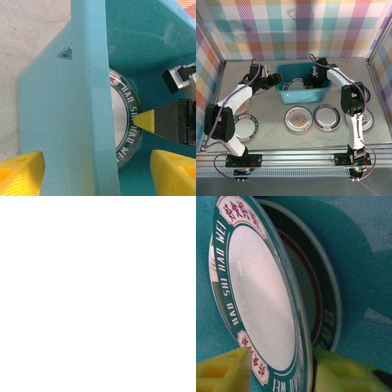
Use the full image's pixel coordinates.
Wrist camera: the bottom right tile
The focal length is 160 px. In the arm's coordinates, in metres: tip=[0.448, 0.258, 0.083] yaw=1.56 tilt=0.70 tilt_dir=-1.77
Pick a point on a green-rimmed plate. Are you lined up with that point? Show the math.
Green-rimmed plate: pixel (257, 306)
Spot straight below the gripper: (313, 325)
Error right in the picture ≈ -0.052 m
Error up in the picture ≈ 0.004 m
Picture right, in the arm's axes = (cos(yaw), sin(yaw)) = (cos(1.56), sin(1.56)) = (0.011, 1.000)
Picture up, in the arm's axes = (-sin(yaw), cos(yaw)) = (-1.000, 0.011)
Move = error right × picture right + error up × picture up = -0.052 × (0.011, 1.000) + 0.004 × (-1.000, 0.011) = (-0.005, -0.052) m
New position = tip + move = (0.448, 0.258) + (-0.005, -0.052) = (0.443, 0.206) m
Length of the move = √((-0.005)² + (-0.052)²) = 0.052 m
Lined up (within 0.02 m)? 0.052 ≥ 0.02, so no
